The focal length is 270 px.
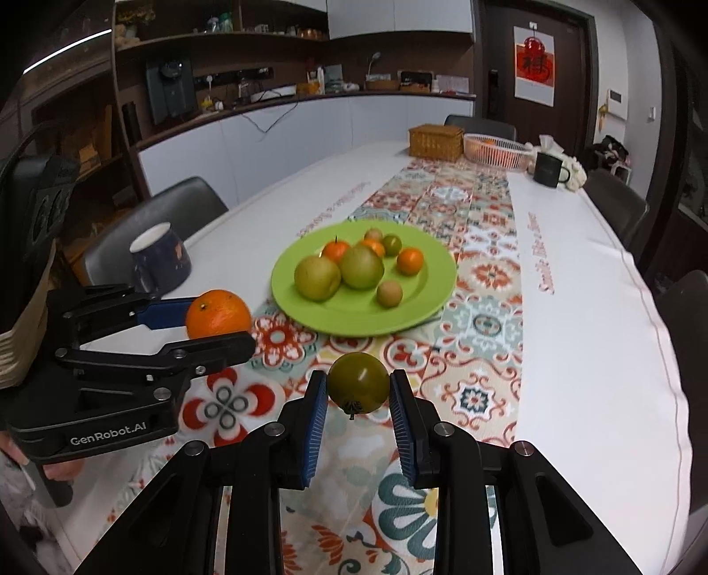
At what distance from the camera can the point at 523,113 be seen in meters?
1.47

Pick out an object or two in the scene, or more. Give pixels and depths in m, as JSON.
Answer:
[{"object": "orange", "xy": [218, 314], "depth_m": 0.133}, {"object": "plate", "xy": [438, 274], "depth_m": 0.307}, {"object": "small green tomato", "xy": [359, 383], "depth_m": 0.108}]

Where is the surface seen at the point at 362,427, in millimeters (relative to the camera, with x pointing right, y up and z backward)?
(4, -98, -201)

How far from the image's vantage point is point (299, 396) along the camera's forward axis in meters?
0.23

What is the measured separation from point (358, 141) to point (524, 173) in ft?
4.92

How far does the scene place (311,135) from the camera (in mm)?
1408

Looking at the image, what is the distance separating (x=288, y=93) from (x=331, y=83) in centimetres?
95.6

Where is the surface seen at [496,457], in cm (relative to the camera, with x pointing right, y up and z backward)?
(4.0, -4.5, -6.3)

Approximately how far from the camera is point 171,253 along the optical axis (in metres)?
0.33

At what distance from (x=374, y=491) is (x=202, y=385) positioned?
0.620ft

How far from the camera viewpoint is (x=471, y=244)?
38.1 cm

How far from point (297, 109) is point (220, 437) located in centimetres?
159.4

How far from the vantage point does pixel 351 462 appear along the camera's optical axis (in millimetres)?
180

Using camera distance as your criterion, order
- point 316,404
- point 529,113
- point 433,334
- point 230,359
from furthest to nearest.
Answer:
1. point 529,113
2. point 433,334
3. point 230,359
4. point 316,404

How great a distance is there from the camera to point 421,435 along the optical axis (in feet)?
0.24

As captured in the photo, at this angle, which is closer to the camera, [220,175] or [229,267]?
[229,267]

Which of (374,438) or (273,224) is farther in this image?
(273,224)

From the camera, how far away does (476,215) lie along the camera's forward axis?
45.6 cm
